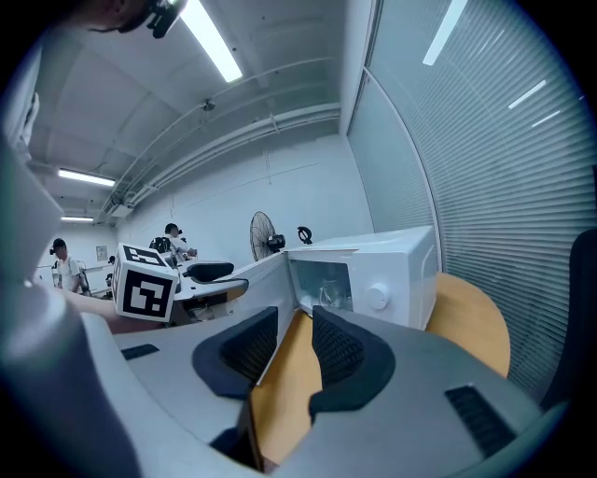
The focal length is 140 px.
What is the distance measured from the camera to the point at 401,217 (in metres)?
1.082

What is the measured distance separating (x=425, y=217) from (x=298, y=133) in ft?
7.698

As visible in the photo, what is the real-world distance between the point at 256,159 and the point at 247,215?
102.6 cm

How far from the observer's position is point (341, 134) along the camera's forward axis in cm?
193.0

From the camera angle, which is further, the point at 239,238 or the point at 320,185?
the point at 239,238

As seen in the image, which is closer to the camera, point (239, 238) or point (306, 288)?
point (306, 288)

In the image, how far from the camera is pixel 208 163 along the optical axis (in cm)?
244.6

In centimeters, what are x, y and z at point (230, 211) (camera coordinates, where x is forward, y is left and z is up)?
(236.0, 117.4, 44.1)

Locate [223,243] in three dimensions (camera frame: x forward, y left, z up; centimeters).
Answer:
(238.8, 133.1, -12.8)

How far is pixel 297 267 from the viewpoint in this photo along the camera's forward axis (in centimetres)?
54.7

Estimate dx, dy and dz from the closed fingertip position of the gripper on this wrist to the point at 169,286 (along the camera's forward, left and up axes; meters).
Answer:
(0.013, 0.133, -0.002)

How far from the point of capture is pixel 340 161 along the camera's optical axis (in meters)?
2.019

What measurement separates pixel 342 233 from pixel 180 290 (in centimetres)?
203.8

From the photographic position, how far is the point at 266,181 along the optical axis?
2256 millimetres

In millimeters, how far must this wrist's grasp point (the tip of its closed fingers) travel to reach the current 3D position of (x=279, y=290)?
352

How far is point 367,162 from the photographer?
1.441 meters

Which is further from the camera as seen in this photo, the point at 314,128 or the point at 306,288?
the point at 314,128

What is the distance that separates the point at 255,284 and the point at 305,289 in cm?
28.5

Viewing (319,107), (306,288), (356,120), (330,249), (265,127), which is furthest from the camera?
(265,127)

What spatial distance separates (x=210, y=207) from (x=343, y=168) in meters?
2.476

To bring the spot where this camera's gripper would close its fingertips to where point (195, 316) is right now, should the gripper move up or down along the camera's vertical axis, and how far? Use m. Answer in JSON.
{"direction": "down", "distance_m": 0.063}

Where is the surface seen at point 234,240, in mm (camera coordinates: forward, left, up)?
(2351, 1089, -74)

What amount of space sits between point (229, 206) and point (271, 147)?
131.8 centimetres

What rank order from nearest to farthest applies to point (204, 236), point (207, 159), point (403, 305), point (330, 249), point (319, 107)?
point (403, 305) → point (330, 249) → point (319, 107) → point (207, 159) → point (204, 236)

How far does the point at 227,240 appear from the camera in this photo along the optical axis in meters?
2.376

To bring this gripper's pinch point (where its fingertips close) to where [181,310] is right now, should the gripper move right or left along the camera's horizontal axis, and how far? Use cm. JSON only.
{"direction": "left", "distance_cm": 14.1}

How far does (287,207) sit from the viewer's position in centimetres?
218.7
